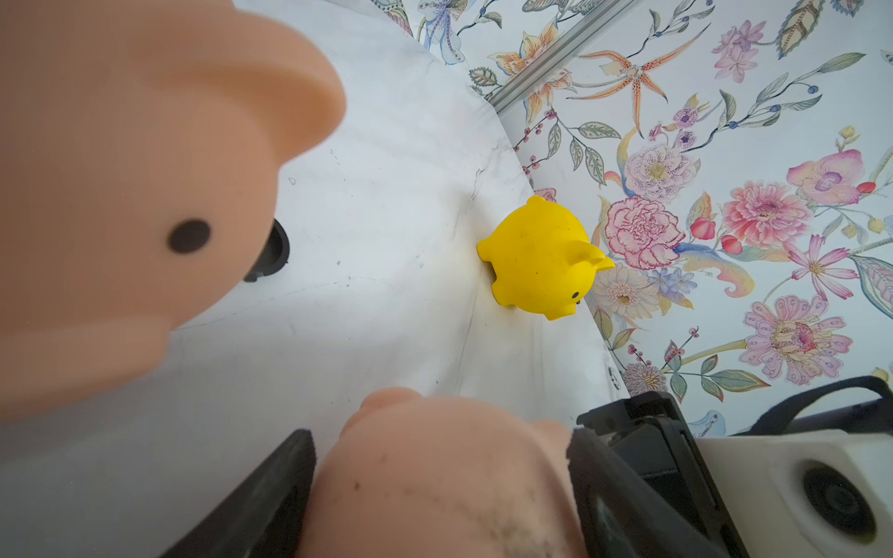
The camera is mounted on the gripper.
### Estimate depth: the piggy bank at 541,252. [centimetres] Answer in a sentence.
The estimated depth of the piggy bank at 541,252 from the camera is 29.6 cm.

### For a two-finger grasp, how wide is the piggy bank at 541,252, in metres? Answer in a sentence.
Edge to edge, the piggy bank at 541,252 spans 0.109 m.

